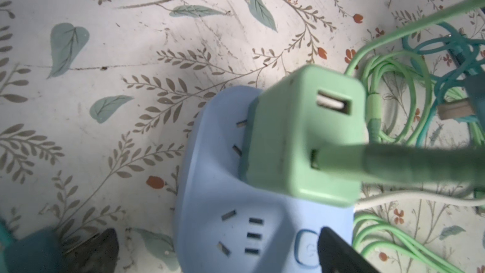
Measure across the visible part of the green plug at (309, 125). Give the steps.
Physical size ≈ 3.9 cm
Edge pixels: (295, 197), (321, 67)
Apparent size = √((321 − 295)² + (197 − 67)²) = 133 px
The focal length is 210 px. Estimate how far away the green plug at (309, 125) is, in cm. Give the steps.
Depth = focal length × physical size ÷ apparent size = 210 × 3.9 ÷ 133 = 6.2 cm
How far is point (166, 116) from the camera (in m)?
0.128
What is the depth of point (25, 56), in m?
0.111
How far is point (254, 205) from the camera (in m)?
0.103
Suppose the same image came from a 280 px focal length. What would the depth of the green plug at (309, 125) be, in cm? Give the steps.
Depth = focal length × physical size ÷ apparent size = 280 × 3.9 ÷ 133 = 8.2 cm
